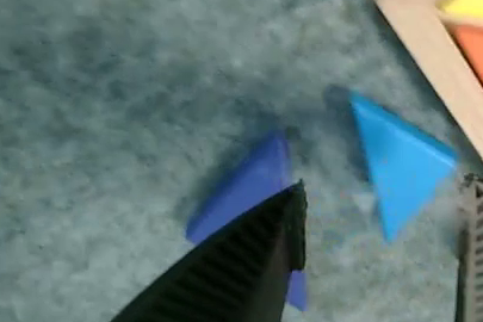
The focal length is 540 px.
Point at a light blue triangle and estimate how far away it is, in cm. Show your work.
Location: (409, 162)
Endpoints: (368, 168), (448, 148)
Apparent size = √((448 − 368)² + (168 − 148)²) = 82 px
Real size ≈ 2.3 cm
Distance = focal length × real size ÷ apparent size = 540 × 2.3 ÷ 82 = 15.1 cm
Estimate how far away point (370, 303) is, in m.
0.182
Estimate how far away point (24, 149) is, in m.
0.160
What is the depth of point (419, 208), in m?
0.162
